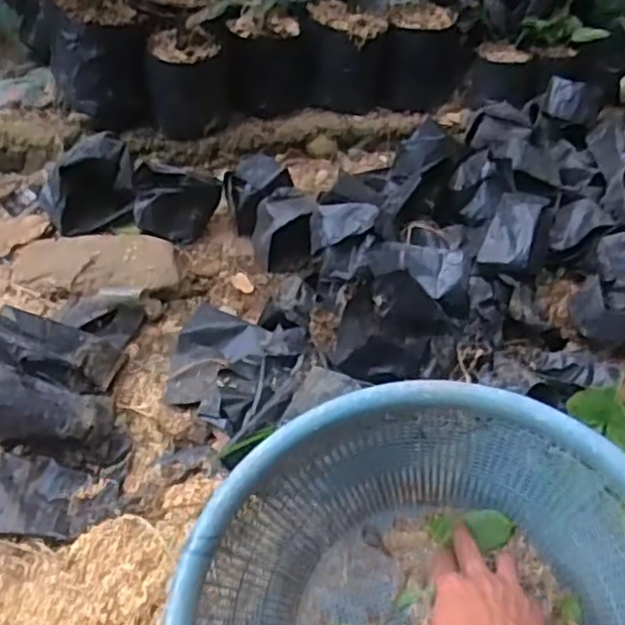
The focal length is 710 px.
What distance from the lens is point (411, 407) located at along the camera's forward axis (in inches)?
21.90

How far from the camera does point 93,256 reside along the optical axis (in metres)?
1.100

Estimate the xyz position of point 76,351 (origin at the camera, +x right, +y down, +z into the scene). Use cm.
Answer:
(-30.0, 5.0, 90.5)

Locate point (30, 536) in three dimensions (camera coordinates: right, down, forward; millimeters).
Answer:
(-298, 236, 747)

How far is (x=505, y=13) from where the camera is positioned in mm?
1439

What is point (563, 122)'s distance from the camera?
1.364 meters

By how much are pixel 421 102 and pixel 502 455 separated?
1.044 m

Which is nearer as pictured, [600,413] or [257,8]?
[600,413]

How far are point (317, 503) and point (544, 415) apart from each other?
21.4cm

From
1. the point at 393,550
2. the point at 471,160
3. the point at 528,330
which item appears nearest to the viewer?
the point at 393,550

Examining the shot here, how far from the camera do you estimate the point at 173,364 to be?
3.028 feet

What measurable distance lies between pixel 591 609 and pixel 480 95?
3.656ft

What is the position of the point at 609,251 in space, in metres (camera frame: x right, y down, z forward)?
(0.488, -0.100, 1.174)

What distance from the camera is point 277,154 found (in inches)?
55.00

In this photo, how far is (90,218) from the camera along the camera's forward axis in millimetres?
1204

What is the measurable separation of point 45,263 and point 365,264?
49.9 cm

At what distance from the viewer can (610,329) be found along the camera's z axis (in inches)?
39.59

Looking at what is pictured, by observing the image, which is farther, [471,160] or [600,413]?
[471,160]

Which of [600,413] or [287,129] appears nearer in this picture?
[600,413]

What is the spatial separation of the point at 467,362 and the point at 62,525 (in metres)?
0.512

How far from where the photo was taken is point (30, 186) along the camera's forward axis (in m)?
1.234

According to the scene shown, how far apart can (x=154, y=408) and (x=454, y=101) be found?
37.79 inches

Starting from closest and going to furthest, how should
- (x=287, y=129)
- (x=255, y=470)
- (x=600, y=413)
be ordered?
(x=255, y=470)
(x=600, y=413)
(x=287, y=129)
